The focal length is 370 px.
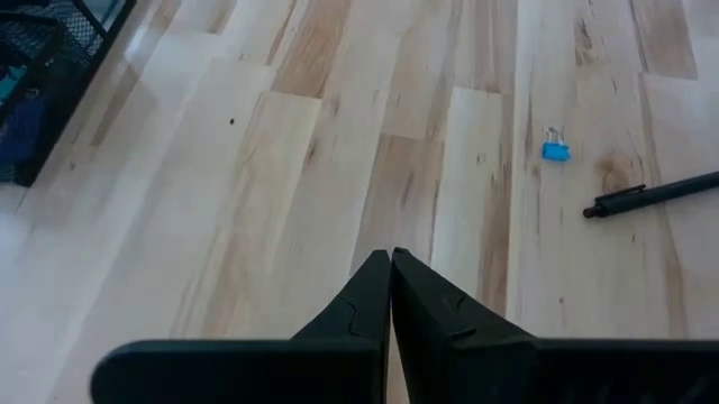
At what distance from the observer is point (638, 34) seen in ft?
0.927

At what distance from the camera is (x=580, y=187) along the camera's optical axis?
230 millimetres

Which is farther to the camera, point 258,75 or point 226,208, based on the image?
point 258,75

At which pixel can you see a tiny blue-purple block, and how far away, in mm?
(556, 147), 238 mm

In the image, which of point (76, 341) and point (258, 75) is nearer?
point (76, 341)

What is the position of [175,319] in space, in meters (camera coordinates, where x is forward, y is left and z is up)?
(0.197, 0.101, -0.062)

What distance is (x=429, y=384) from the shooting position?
69mm

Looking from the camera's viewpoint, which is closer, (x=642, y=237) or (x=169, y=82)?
(x=642, y=237)

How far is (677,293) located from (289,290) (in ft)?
0.721

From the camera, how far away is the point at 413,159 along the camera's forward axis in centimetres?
23.7

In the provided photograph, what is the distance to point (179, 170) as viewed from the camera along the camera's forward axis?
232 mm

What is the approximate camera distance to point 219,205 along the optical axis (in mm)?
223

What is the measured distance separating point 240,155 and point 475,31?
20.2cm

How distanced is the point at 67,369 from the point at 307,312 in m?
0.126

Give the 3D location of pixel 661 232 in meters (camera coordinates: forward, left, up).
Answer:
(0.218, -0.181, -0.017)

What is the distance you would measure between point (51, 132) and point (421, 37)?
269 mm

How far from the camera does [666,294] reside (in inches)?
8.03

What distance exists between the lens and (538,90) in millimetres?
260
